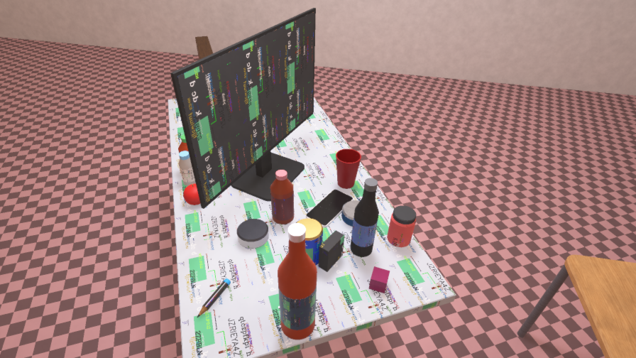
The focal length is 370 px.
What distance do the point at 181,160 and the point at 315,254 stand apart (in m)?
0.525

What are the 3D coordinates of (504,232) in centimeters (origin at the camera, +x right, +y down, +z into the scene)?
(96.0, 27.6, 191.1)

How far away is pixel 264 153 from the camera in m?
1.154

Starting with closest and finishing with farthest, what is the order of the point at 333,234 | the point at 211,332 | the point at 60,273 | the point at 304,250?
the point at 304,250
the point at 211,332
the point at 333,234
the point at 60,273

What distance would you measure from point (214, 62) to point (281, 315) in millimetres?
571

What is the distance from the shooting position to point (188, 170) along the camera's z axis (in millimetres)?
1151

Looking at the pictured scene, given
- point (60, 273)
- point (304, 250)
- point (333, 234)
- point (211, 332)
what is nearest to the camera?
point (304, 250)

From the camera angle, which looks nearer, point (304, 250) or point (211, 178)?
point (304, 250)

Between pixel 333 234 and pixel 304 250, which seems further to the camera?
pixel 333 234

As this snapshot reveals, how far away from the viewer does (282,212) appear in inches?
40.71

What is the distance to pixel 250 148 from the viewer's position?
1.078 meters

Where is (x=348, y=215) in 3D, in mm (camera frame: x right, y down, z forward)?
(85, 104, 1050)

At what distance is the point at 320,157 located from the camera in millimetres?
1330

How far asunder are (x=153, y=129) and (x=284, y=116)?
5.753 feet

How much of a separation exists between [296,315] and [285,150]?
0.731 meters

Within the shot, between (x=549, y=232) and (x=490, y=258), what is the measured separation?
411 mm

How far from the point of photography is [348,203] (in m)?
1.090

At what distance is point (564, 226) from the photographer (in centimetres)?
195.9

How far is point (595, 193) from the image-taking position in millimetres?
2179

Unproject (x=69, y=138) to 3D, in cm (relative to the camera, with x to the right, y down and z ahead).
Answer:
(-166.4, -26.8, 247.9)

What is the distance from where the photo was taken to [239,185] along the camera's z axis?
46.40 inches

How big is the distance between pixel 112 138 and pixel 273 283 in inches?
82.73
